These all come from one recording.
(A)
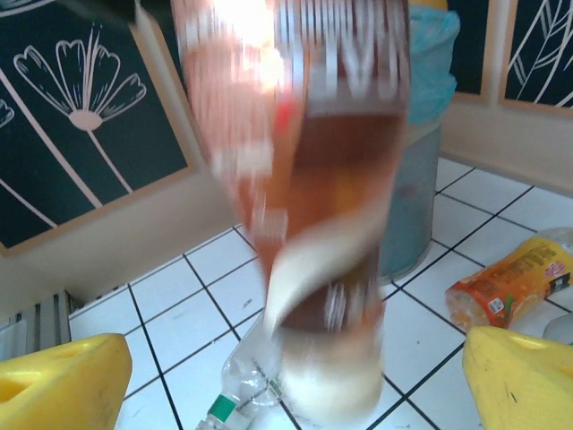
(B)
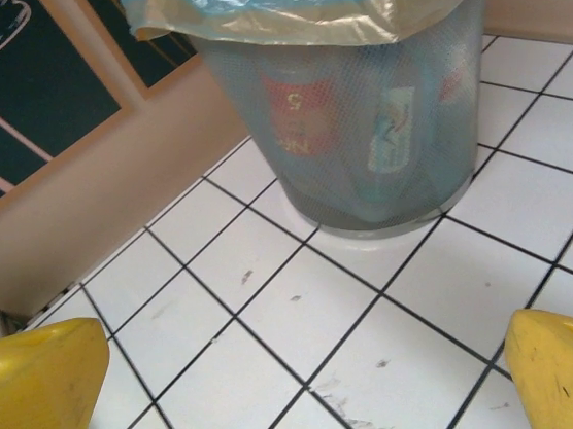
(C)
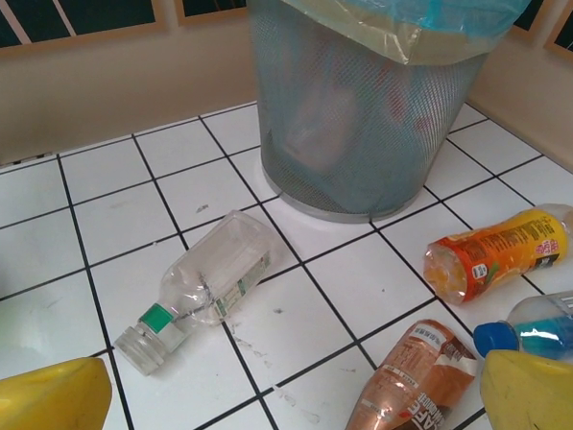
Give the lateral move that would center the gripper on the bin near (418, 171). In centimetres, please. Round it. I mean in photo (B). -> Right by 10 cm.
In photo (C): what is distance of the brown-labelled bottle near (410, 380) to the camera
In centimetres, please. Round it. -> 27 cm.
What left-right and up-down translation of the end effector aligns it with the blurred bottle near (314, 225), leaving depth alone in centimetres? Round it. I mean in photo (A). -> Right by 0 cm / up by 3 cm.
